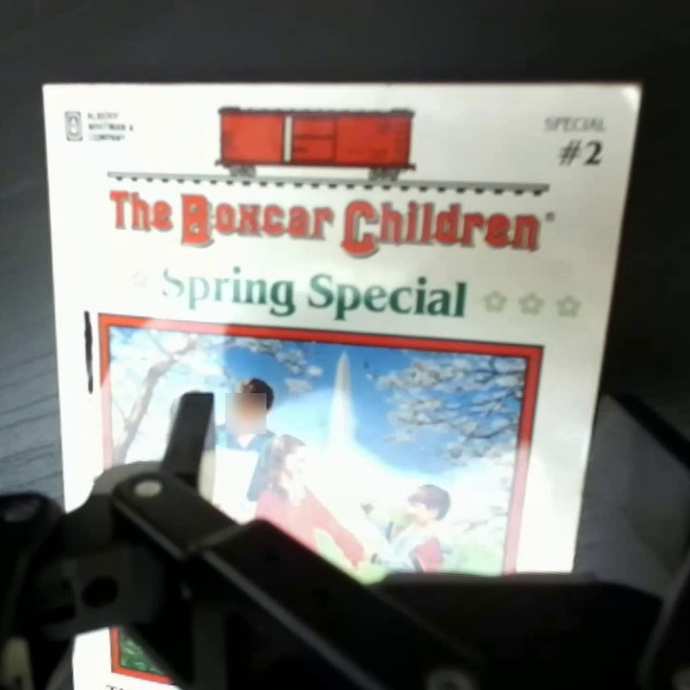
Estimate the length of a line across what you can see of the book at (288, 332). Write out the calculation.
Physical span ≈ 14.1 cm
Edge pixels: (57, 333), (604, 332)
Span in the image = √((604 − 57)² + (333 − 332)²) = 547 px
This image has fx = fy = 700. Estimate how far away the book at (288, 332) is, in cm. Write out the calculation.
Depth = focal length × physical span ÷ span in the image = 700 × 14.1 ÷ 547 = 18.0 cm
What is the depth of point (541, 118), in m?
0.155
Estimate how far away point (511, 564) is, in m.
0.183
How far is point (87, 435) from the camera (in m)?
0.203
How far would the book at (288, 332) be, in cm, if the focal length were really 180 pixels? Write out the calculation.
Depth = focal length × physical span ÷ span in the image = 180 × 14.1 ÷ 547 = 4.6 cm
